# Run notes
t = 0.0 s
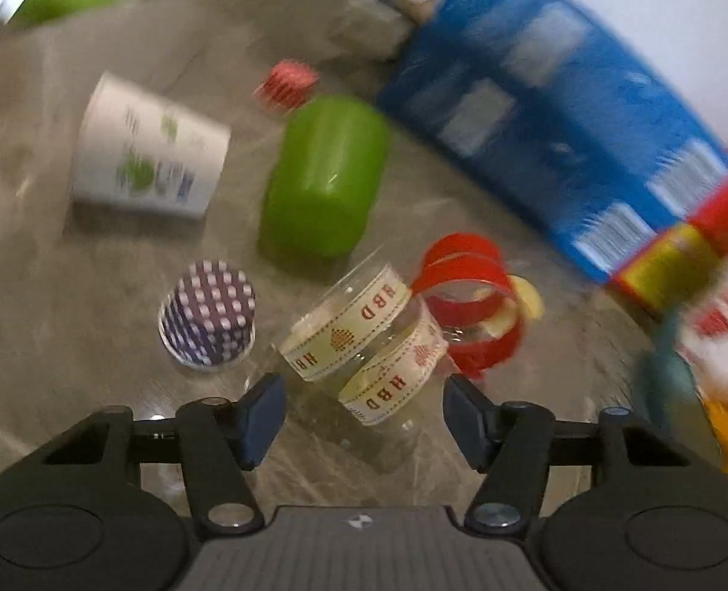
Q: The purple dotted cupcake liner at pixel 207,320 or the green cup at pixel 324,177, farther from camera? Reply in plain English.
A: Probably the green cup.
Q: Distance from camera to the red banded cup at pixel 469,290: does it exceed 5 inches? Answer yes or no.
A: Yes.
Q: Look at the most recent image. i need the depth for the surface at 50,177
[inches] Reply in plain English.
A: It's roughly 8.8 inches from the lens.
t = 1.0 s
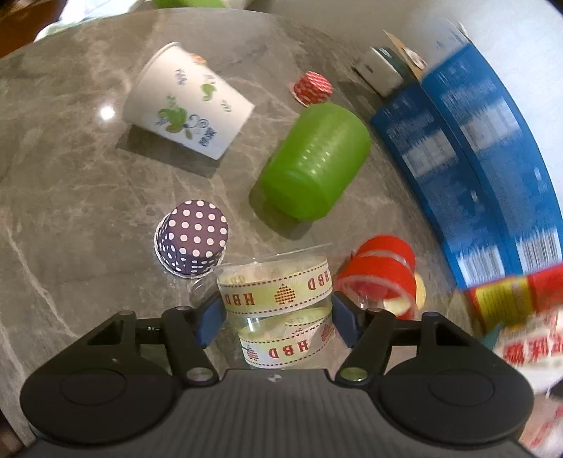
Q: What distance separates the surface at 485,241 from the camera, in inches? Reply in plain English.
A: Roughly 11.4 inches.
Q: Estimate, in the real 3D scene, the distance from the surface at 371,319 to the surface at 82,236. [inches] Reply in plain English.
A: ~6.9 inches
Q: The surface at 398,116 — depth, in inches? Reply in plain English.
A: It's 12.7 inches away.
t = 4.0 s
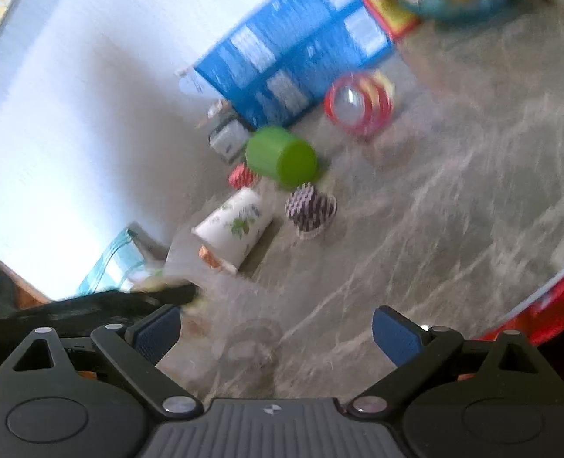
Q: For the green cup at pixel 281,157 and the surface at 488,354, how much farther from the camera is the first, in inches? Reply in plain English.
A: 12.1 inches behind.
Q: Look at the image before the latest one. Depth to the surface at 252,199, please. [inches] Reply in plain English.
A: 8.4 inches, roughly.
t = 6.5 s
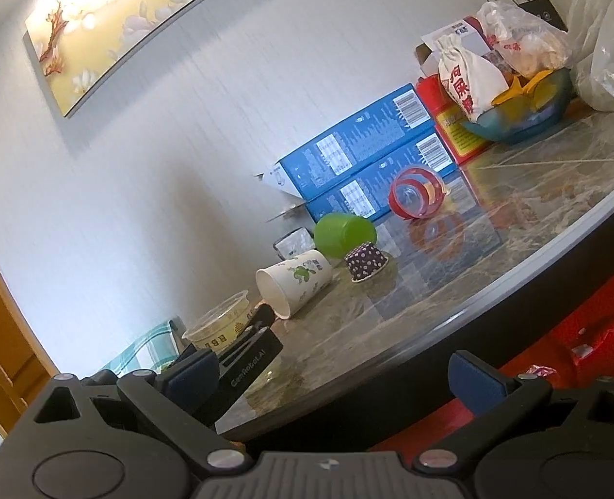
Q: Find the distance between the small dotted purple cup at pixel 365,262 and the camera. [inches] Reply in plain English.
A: Depth: 16.0 inches.
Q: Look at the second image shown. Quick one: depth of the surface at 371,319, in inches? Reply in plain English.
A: 3.7 inches.
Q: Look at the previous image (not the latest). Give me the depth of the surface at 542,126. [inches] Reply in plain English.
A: Looks like 7.3 inches.
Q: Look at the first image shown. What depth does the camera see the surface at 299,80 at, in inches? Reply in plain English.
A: That's 13.8 inches.
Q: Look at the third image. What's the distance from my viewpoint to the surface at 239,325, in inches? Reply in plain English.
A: 12.3 inches.
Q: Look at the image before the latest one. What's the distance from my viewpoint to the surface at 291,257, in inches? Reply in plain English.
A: It's roughly 12.8 inches from the lens.
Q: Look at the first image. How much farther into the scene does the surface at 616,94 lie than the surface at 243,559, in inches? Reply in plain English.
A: 11.1 inches more distance.
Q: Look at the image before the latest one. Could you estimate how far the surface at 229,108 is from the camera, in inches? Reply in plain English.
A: Approximately 22.9 inches.
